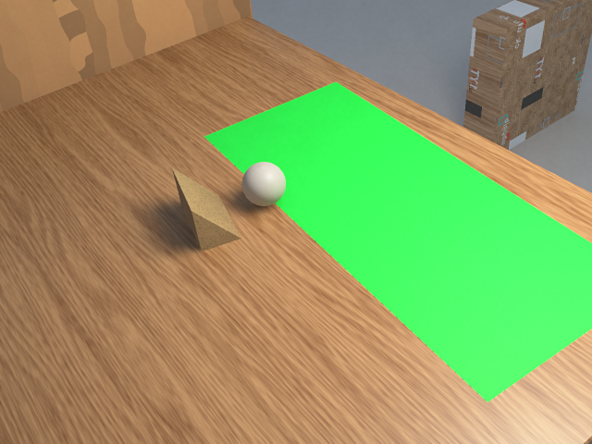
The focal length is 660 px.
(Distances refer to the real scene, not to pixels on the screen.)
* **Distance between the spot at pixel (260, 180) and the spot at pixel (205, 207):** 3 inches
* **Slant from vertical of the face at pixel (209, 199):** 38 deg
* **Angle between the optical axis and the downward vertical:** 49 deg
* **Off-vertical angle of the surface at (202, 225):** 0 deg
